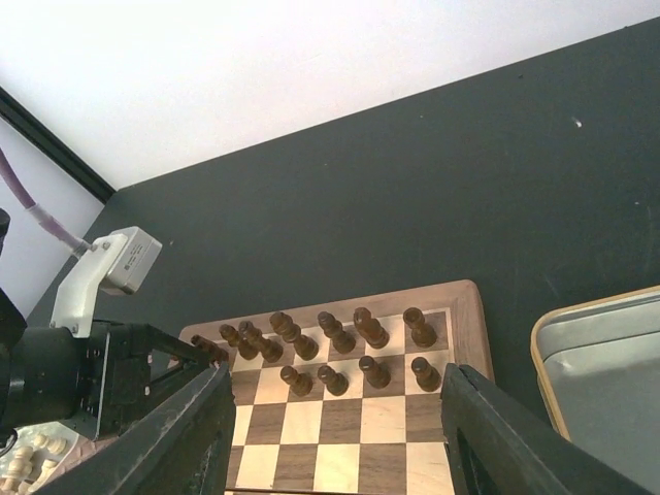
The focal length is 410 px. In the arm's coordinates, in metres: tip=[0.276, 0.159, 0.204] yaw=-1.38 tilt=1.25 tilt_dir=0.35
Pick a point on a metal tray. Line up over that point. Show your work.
Metal tray: at (594, 350)
Spot straight below the gripper: below the image
Error right in the image ≈ 0.090 m
Error up in the image ≈ 0.086 m
Image right, in the arm's axes = (cos(yaw), sin(yaw)) = (cos(-1.38), sin(-1.38)) = (0.190, -0.982)
Image up, in the arm's axes = (-sin(yaw), cos(yaw)) = (0.982, 0.190)
Move = error right × image right + error up × image up = 0.090 × (0.190, -0.982) + 0.086 × (0.982, 0.190) = (0.102, -0.072) m
Goal = tip + move = (0.276, 0.159) + (0.102, -0.072) = (0.378, 0.087) m
Length of the move = √(0.102² + (-0.072)²) = 0.125 m
Lined up already (within 0.02 m)? 0.125 ≥ 0.02, so no
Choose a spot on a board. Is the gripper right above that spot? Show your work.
Board: at (365, 440)
Spot straight below the gripper: below the image
Error right in the image ≈ -0.059 m
Error up in the image ≈ 0.047 m
Image right, in the arm's axes = (cos(yaw), sin(yaw)) = (cos(-1.38), sin(-1.38)) = (0.190, -0.982)
Image up, in the arm's axes = (-sin(yaw), cos(yaw)) = (0.982, 0.190)
Move = error right × image right + error up × image up = -0.059 × (0.190, -0.982) + 0.047 × (0.982, 0.190) = (0.035, 0.067) m
Goal = tip + move = (0.276, 0.159) + (0.035, 0.067) = (0.311, 0.226) m
Length of the move = √(0.035² + 0.067²) = 0.076 m
Lined up (within 0.02 m)? 0.076 ≥ 0.02, so no
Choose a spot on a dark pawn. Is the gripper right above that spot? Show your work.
Dark pawn: at (342, 339)
Spot straight below the gripper: below the image
Error right in the image ≈ -0.068 m
Error up in the image ≈ 0.116 m
Image right, in the arm's axes = (cos(yaw), sin(yaw)) = (cos(-1.38), sin(-1.38)) = (0.190, -0.982)
Image up, in the arm's axes = (-sin(yaw), cos(yaw)) = (0.982, 0.190)
Move = error right × image right + error up × image up = -0.068 × (0.190, -0.982) + 0.116 × (0.982, 0.190) = (0.101, 0.089) m
Goal = tip + move = (0.276, 0.159) + (0.101, 0.089) = (0.377, 0.248) m
Length of the move = √(0.101² + 0.089²) = 0.135 m
Lined up (within 0.02 m)? 0.135 ≥ 0.02, so no
